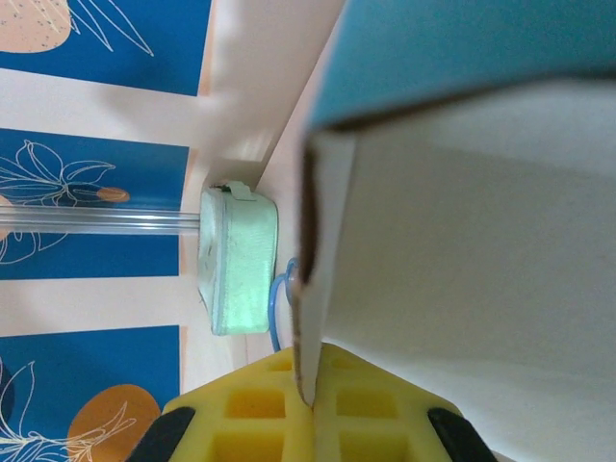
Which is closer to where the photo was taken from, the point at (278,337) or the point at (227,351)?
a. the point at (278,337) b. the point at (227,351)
a.
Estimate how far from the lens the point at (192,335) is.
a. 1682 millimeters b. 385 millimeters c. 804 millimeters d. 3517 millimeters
c.
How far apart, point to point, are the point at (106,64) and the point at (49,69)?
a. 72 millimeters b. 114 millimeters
a.
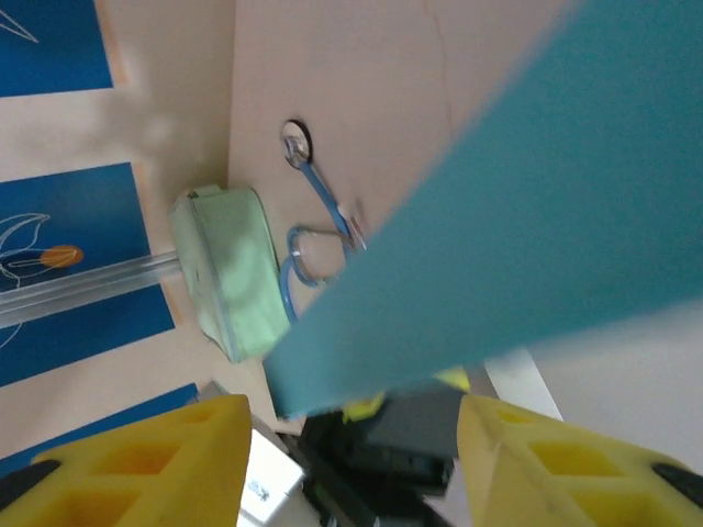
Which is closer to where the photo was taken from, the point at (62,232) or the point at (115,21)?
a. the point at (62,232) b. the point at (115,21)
b.
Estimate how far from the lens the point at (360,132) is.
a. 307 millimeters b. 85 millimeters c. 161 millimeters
a.
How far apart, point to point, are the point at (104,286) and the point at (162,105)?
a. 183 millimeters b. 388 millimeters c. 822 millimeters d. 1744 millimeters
b.
